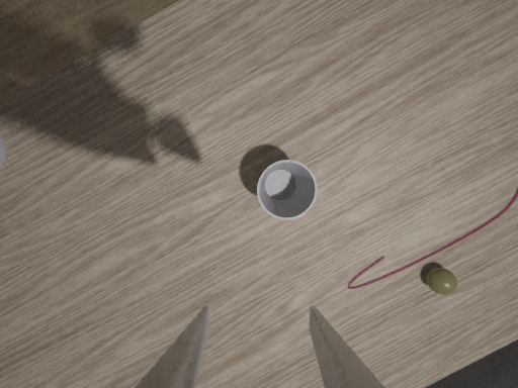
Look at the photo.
offset from gripper axis to the cup: 1.7 inches right / 0.9 inches up
wrist-cam gripper alignment to point [229, 379]: 2.1 inches left / 12.4 inches down
measured fingertip distance to the ball: 16.3 inches
point [436, 201] lateral offset from the jaws: 11.6 inches right
point [414, 237] left/right of gripper: right
